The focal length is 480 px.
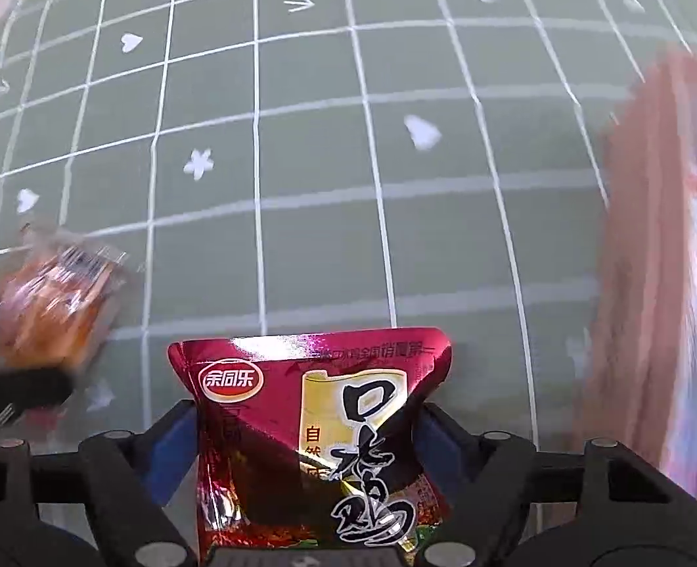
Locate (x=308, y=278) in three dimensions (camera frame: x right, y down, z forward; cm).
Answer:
(-1.7, -0.2, 20.4)

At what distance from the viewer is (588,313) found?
19.0cm

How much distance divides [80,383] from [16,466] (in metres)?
0.15

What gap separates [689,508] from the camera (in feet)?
0.19

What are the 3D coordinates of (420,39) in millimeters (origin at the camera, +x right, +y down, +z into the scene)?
(40, -128, 234)

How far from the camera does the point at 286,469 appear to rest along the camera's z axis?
121mm

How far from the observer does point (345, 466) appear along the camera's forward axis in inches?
4.83

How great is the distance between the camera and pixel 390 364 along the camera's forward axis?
0.13 metres

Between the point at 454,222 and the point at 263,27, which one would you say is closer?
the point at 454,222

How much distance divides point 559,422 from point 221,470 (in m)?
0.13

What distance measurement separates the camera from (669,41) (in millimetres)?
229

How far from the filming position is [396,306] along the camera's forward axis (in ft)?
0.65

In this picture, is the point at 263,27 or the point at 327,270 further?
the point at 263,27

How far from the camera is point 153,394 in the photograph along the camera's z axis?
19.5 cm

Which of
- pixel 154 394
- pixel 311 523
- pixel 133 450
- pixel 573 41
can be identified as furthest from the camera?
pixel 573 41

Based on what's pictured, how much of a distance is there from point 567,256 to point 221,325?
15.1cm

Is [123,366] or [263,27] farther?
[263,27]

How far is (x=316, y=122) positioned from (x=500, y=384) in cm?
14.3

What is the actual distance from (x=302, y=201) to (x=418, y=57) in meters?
0.10

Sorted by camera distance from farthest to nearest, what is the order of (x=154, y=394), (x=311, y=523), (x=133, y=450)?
(x=154, y=394)
(x=311, y=523)
(x=133, y=450)

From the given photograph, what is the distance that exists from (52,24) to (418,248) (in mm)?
303

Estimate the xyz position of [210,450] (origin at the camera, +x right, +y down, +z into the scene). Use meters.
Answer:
(-0.037, 0.045, 0.124)

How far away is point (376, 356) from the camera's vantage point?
13.2cm
